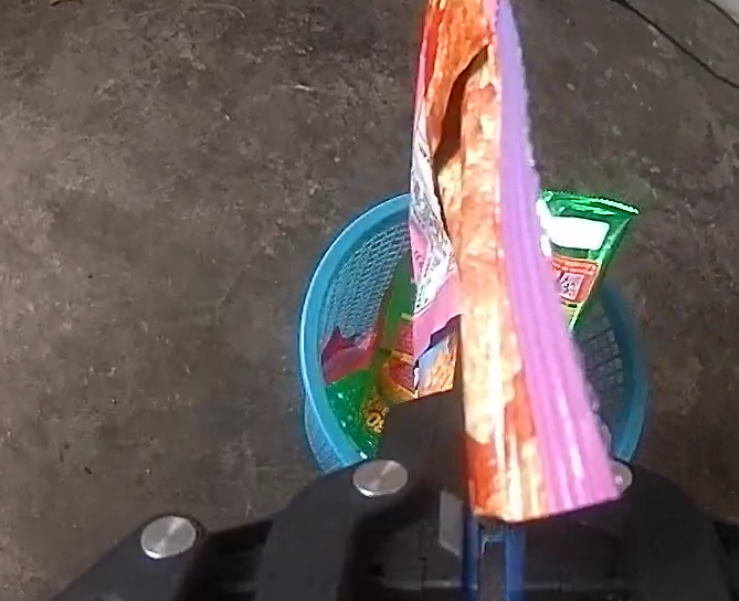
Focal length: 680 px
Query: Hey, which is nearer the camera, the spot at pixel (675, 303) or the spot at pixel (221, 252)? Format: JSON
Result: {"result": "spot at pixel (221, 252)"}
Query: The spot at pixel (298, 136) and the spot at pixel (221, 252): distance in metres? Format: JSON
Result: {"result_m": 0.168}
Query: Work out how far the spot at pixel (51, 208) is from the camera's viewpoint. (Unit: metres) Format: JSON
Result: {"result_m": 0.629}
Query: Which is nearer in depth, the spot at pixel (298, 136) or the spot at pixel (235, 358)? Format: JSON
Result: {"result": "spot at pixel (235, 358)"}
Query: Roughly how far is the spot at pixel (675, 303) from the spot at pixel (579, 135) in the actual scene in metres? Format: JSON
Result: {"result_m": 0.262}
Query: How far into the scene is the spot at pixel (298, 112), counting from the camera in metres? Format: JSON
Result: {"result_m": 0.751}
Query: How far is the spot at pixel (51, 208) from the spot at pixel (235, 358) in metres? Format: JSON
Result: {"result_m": 0.239}
